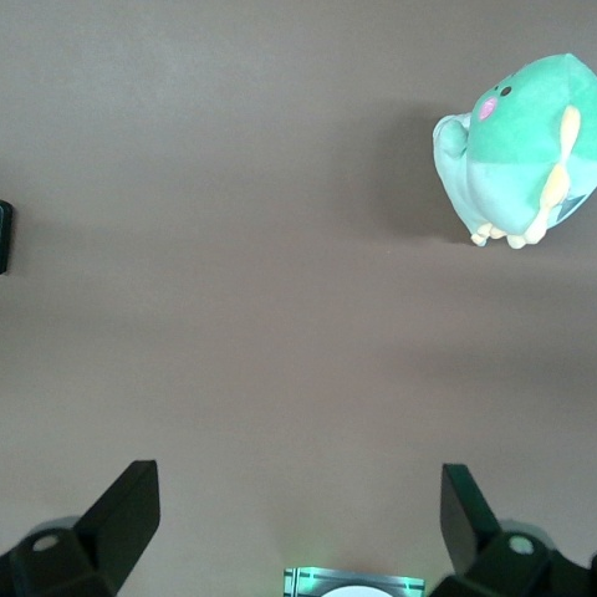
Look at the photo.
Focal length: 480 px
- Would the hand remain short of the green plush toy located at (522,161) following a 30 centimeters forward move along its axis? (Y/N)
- N
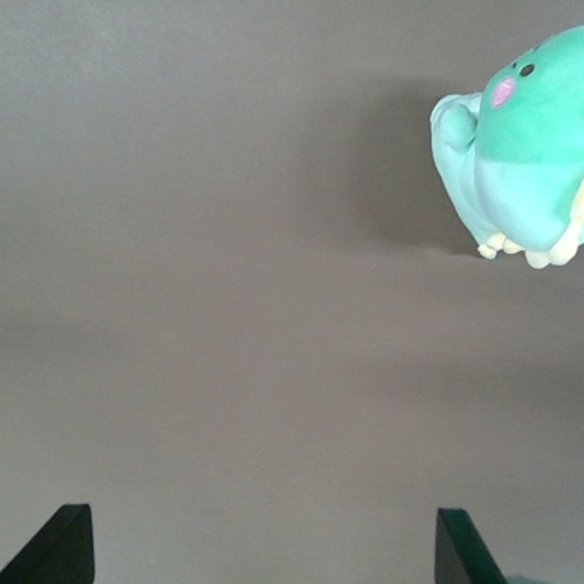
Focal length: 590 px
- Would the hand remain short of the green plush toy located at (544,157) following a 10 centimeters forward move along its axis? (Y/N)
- Y
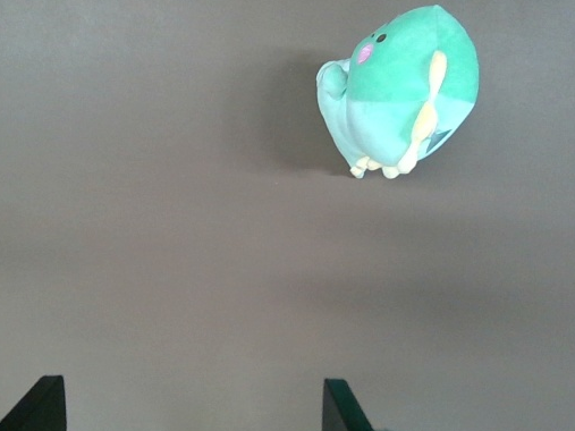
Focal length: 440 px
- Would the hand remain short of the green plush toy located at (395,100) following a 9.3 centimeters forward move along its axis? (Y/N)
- Y
